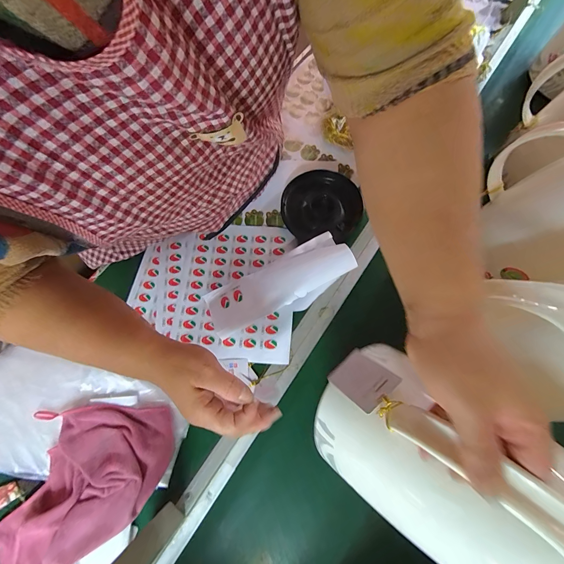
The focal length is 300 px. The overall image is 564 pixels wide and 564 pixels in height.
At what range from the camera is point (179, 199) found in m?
0.298

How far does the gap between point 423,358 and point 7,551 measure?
0.556 m

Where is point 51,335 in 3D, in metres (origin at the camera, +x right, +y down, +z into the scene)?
(-0.229, 0.053, 0.293)

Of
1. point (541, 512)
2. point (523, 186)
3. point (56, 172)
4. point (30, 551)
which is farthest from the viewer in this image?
point (523, 186)

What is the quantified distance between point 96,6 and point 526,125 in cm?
59.0

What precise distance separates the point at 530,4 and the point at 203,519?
48.17 inches

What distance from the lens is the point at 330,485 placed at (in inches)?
16.58

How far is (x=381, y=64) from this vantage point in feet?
0.722

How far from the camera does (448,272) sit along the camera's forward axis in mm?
205

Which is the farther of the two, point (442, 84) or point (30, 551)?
point (30, 551)

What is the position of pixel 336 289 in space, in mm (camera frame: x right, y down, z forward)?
(91, 13, 491)

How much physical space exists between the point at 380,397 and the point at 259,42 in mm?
321

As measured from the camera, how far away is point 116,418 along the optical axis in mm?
407

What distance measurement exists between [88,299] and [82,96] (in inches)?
8.02

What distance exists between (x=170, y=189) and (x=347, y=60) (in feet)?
0.602

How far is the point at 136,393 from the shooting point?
17.09 inches

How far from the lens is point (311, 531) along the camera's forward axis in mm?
402

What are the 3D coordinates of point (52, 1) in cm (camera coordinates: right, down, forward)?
(-10.3, -12.6, 13.2)

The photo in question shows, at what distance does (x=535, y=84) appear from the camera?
43.7 cm

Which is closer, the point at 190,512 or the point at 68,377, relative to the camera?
the point at 190,512

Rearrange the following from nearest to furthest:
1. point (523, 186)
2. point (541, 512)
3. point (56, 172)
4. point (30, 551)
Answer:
point (541, 512) < point (56, 172) < point (30, 551) < point (523, 186)

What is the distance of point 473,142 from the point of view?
0.222m

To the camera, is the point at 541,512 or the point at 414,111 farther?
the point at 414,111
